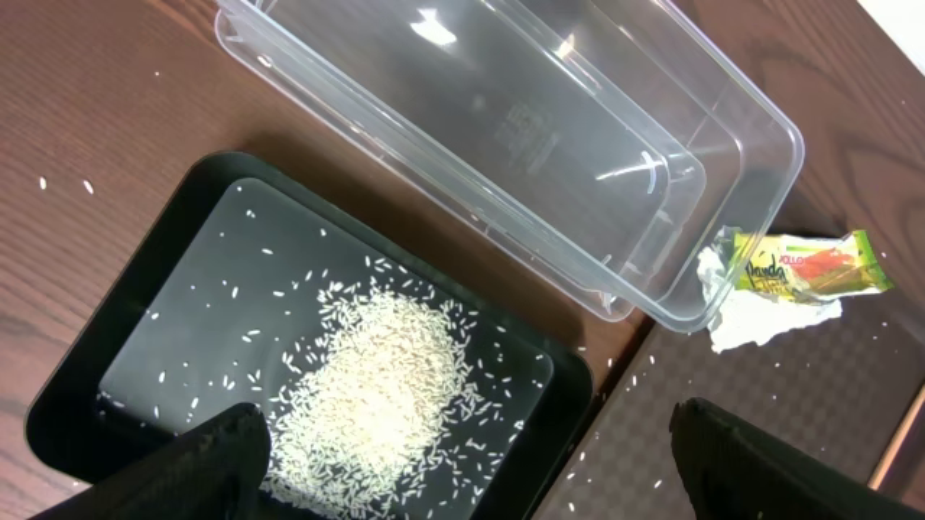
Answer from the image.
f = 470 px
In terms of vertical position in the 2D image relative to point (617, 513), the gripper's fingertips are further up.
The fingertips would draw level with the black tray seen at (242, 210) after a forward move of 7.5 in.
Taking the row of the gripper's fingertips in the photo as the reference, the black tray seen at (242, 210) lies above it.
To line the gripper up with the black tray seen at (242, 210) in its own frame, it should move 5.2 in left and 0.9 in down.
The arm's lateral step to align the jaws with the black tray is 5.2 in left.
